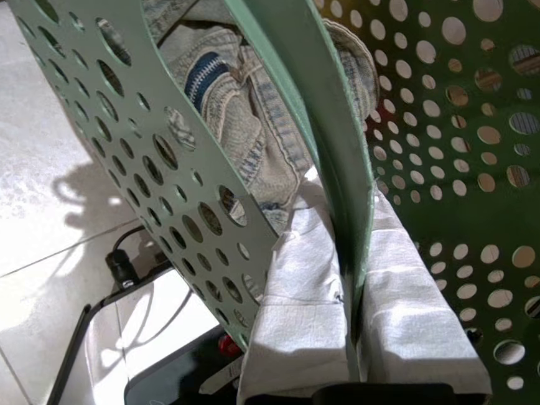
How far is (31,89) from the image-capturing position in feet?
2.371

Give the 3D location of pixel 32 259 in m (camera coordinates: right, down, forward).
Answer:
(-0.388, 0.093, 0.692)

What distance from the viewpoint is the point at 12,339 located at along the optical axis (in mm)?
668

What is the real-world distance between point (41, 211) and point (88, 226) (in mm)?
75

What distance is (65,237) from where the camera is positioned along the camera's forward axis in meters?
0.713

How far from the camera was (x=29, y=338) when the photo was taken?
0.676 meters

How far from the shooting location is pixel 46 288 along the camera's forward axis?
0.694 meters

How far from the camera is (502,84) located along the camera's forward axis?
20.7 centimetres

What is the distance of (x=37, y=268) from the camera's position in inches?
27.27

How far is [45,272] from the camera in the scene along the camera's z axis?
0.696 m

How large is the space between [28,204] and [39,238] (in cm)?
5.9

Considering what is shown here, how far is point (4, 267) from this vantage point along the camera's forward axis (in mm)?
677

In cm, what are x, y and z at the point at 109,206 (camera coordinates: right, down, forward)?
(-28.3, 0.8, 74.4)

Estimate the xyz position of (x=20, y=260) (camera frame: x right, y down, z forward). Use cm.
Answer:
(-40.3, 9.5, 68.6)
